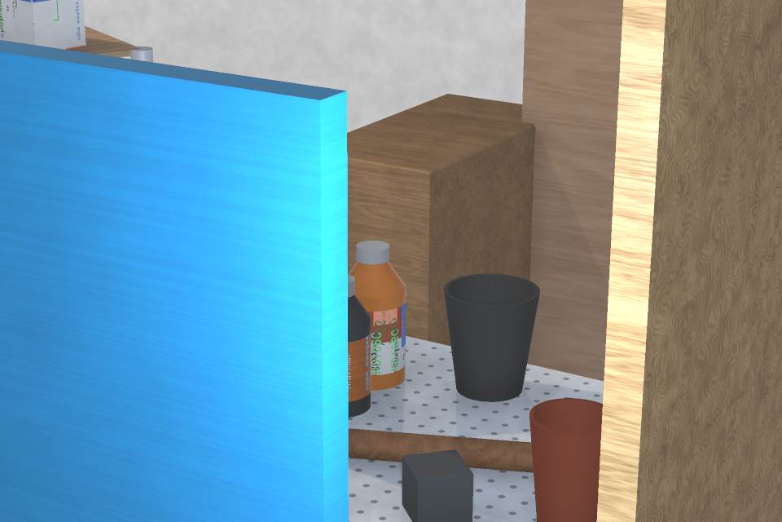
Input: Guess how far the block at pixel <437, 487> is from the lens. Measure in metres. Reply in plain English.
Output: Roughly 1.25 m.
Input: How far off is the point at <442, 48> from whoever took this picture? Measure in metres. Reply in plain English.
Output: I'd estimate 4.21 m.
Input: i need the depth for the bottle at pixel <383, 312>
Measure in metres. Reply in plain English.
Output: I'd estimate 1.48 m.
Input: How far does the cup at pixel <490, 333> lie from the point of view of this shot? Measure in metres. Reply in plain English.
Output: I'd say 1.45 m.
Input: Find the depth of the point at <470, 294>. Measure in metres. Reply in plain English.
Output: It's roughly 1.52 m from the lens.
Input: How far off is the cup at pixel <490, 333> from the point at <442, 48>? Measure in metres. Reply in plain English.
Output: The distance is about 2.82 m.
Input: Tell me if the point at <371, 344> is nearer to the camera than 3 m.
Output: yes
Input: How far is the point at <364, 336> from me, looking through this camera? Measure in metres. Reply in plain English.
Output: 1.44 m or so.
